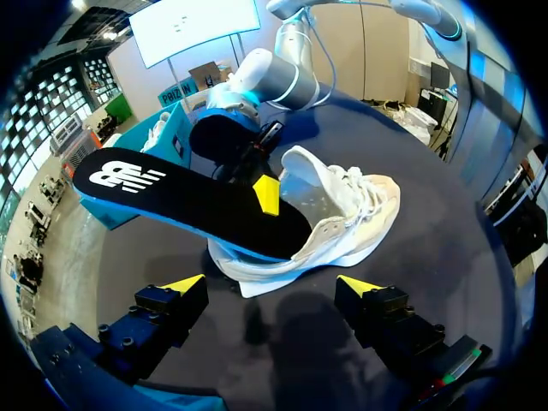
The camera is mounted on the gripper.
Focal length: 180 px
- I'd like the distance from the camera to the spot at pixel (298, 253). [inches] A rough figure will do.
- 7 inches.
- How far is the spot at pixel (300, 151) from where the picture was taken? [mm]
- 155 millimeters.
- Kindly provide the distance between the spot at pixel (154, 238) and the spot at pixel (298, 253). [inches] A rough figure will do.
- 12 inches.
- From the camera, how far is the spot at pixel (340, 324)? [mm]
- 186 millimeters.
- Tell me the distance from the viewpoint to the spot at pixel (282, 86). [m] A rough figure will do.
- 0.30 meters.
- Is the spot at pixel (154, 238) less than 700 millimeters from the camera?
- Yes.
